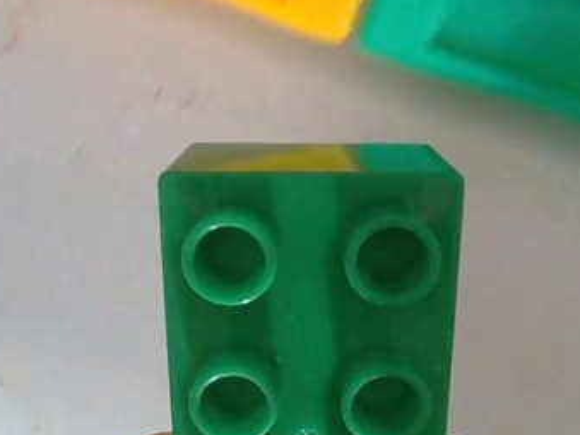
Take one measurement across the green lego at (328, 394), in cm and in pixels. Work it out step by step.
Physical size: about 3.0 cm
Edge pixels: (171, 394), (447, 394)
Size in pixels = 447 - 171 = 276 px
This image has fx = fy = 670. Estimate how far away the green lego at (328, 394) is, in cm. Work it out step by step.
Depth = focal length * physical size / size in pixels = 670 * 3.0 / 276 = 7.3 cm
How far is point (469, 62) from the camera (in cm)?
15.1
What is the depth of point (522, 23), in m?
0.143
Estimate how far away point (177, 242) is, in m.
0.069
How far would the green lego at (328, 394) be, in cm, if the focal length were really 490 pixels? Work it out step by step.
Depth = focal length * physical size / size in pixels = 490 * 3.0 / 276 = 5.3 cm
